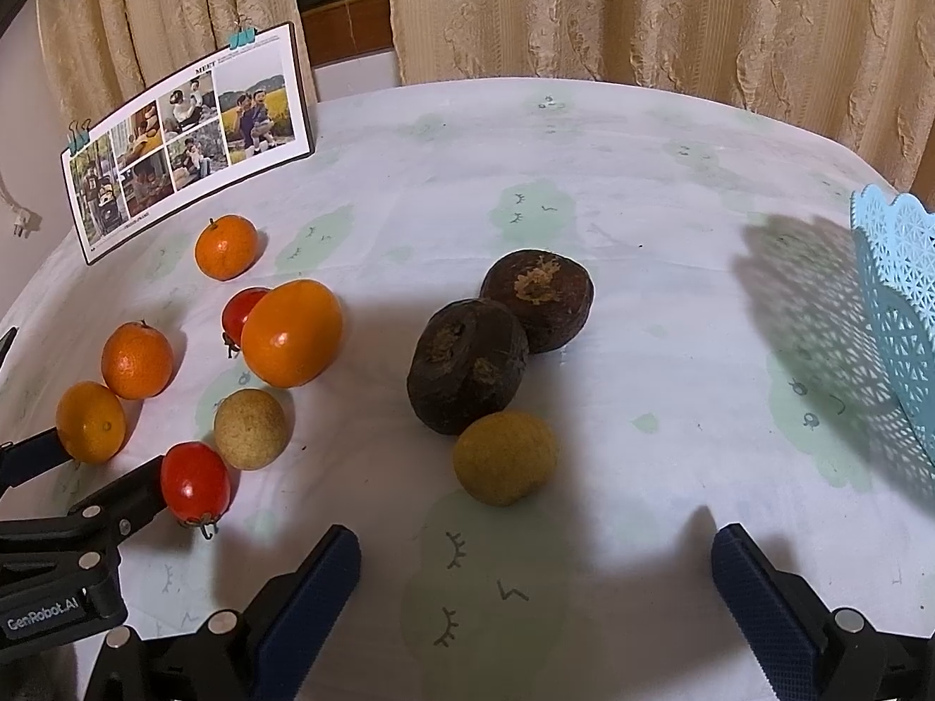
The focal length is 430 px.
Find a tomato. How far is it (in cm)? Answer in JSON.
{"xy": [192, 474], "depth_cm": 10.3}
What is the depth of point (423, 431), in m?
0.136
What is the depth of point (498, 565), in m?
0.111
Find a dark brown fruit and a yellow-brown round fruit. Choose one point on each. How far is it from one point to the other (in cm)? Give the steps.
Dark brown fruit: pixel (471, 352), depth: about 11.8 cm
Yellow-brown round fruit: pixel (506, 454), depth: about 10.9 cm
Gap in the image plane: about 2.9 cm
Depth gap = 11.8 - 10.9 = 0.9 cm
Total distance = sqrt(gap in the image plane^2 + depth gap^2) = sqrt(2.9^2 + 0.9^2) = 3.0 cm
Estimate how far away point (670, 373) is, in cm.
14.7
